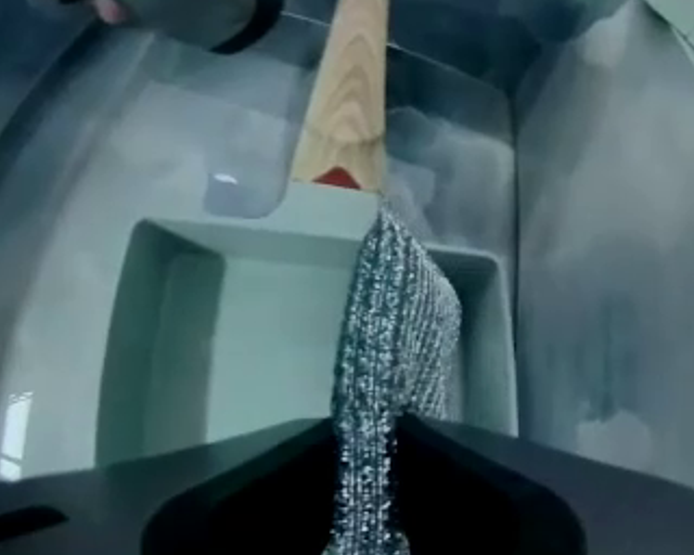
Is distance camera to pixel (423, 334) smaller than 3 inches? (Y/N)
N.
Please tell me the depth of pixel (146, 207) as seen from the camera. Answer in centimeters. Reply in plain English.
From the lens, pixel (146, 207) is about 15.6 centimeters away.
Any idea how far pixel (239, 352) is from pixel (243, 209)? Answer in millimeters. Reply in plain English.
The actual distance between pixel (239, 352) and pixel (243, 209) is close to 72 millimeters.
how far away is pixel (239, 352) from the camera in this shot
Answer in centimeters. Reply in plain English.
In camera coordinates, pixel (239, 352) has a depth of 14.3 centimeters.
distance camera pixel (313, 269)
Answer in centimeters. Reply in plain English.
The estimated depth of pixel (313, 269) from the camera is 15.8 centimeters.
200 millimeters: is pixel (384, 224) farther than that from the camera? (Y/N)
N.
